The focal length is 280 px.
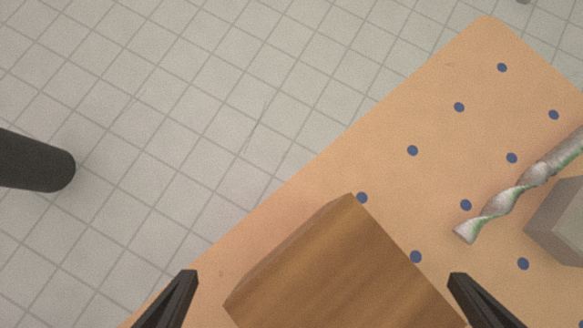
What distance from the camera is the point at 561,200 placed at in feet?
0.412

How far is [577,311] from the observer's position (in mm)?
126

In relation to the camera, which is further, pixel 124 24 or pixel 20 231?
pixel 124 24

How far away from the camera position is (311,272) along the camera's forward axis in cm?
7.9

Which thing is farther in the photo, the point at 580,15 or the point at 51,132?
the point at 580,15

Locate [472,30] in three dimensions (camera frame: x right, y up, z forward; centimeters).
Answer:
(10.0, 7.4, 15.6)

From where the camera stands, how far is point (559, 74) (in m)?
0.152

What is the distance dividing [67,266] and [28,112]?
77 millimetres

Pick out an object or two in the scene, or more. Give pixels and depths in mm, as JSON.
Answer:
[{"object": "block", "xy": [339, 279], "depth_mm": 79}, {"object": "cylinder", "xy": [33, 164], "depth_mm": 107}]

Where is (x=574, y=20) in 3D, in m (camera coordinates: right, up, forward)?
(0.162, 0.082, 0.161)

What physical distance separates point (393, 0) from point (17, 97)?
0.202 meters

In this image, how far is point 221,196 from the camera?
13.1cm

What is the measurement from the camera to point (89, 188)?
129 mm

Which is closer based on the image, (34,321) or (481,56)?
(34,321)

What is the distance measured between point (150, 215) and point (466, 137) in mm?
158

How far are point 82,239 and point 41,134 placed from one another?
55 mm

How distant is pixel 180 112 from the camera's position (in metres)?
0.139

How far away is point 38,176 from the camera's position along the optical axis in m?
0.111
